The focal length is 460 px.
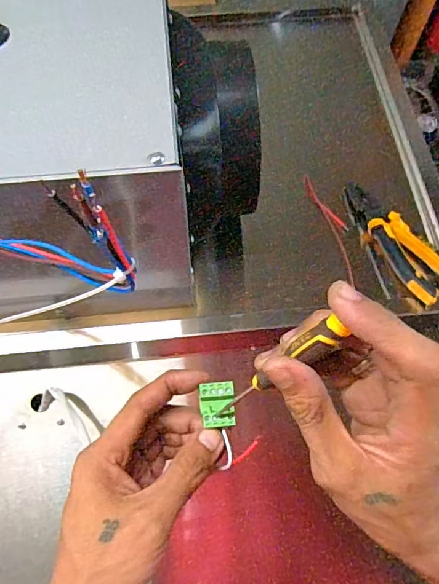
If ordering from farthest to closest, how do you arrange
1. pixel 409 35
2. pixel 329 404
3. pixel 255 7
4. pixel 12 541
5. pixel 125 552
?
pixel 409 35 → pixel 255 7 → pixel 12 541 → pixel 125 552 → pixel 329 404

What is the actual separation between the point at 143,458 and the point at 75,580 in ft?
0.269

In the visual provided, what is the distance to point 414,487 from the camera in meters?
0.215

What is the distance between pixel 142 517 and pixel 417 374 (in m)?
0.171

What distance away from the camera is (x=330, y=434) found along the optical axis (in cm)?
22.9

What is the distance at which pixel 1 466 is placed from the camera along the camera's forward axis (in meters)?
0.469

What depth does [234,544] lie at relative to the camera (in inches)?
26.69

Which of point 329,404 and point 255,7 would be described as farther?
point 255,7

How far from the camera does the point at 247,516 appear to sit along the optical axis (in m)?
0.689

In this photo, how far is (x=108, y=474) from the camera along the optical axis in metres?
0.271

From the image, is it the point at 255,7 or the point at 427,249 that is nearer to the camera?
the point at 427,249

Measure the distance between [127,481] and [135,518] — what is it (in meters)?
0.024

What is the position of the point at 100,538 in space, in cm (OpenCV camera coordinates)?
(-6.7, 14.0, 25.5)

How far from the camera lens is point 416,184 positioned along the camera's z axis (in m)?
0.539

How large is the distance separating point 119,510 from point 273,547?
0.507m

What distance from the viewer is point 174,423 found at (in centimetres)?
31.1

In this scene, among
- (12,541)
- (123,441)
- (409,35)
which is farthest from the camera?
(409,35)

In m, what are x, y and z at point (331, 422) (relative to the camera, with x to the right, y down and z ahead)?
(0.056, 0.066, 0.228)

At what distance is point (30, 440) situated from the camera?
1.559 ft

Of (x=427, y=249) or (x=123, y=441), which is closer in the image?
(x=123, y=441)

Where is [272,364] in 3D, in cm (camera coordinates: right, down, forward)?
(2.6, 3.6, 22.6)

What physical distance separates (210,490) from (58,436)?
0.307 metres

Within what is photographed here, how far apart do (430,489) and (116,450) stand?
17.5 cm
